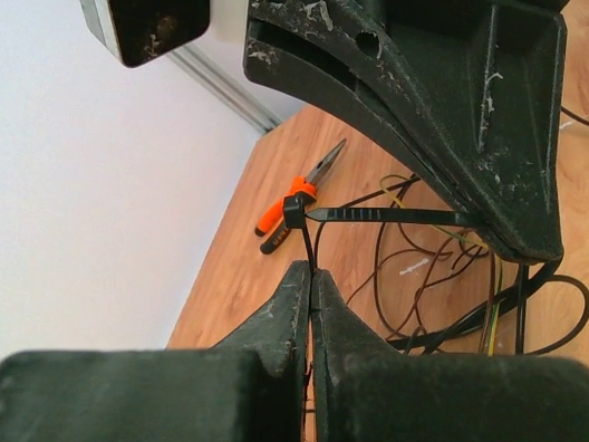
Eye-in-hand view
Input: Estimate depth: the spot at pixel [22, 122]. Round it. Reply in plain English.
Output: The spot at pixel [22, 122] sits 59 cm from the camera.
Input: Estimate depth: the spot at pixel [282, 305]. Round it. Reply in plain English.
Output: The spot at pixel [282, 305] sits 11 cm from the camera.
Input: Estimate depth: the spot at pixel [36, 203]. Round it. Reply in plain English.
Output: The spot at pixel [36, 203] sits 57 cm from the camera.
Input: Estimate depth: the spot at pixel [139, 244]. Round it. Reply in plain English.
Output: The spot at pixel [139, 244] sits 64 cm from the camera.
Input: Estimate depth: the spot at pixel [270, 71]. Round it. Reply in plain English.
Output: The spot at pixel [270, 71] sits 16 cm from the camera.
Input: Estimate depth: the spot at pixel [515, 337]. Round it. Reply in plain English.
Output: The spot at pixel [515, 337] sits 23 cm from the camera.
